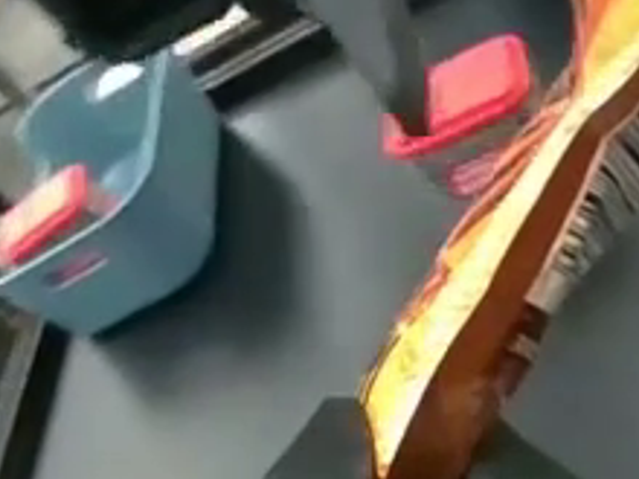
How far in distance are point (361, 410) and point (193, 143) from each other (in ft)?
1.714

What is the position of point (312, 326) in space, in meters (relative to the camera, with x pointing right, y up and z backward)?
(-0.004, -0.045, -0.487)

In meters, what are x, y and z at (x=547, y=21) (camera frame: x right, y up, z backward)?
(0.126, 0.120, -0.525)

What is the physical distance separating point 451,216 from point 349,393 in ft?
0.343

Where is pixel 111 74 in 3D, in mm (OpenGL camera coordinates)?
(-150, 119, -684)

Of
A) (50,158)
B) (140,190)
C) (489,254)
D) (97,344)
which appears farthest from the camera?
(50,158)

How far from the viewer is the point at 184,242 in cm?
56.1

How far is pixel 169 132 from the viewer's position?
57.8 centimetres

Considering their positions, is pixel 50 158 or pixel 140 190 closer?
pixel 140 190

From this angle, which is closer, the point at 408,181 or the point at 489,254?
the point at 489,254

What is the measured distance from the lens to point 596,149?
0.092 metres

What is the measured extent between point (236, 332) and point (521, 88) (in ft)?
0.716

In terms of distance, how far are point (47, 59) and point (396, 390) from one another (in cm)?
356.2

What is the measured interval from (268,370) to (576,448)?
0.182 m

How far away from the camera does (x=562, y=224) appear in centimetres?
9.1

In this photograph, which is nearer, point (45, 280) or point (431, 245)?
point (431, 245)

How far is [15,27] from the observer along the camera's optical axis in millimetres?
3527

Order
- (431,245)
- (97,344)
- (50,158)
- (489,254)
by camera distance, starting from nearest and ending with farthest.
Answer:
1. (489,254)
2. (431,245)
3. (97,344)
4. (50,158)

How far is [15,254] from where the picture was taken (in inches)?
22.04

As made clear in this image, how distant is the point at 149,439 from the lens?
0.507 meters

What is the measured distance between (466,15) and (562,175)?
0.506m

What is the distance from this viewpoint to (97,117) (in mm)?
696

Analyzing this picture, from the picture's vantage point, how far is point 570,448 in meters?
0.354
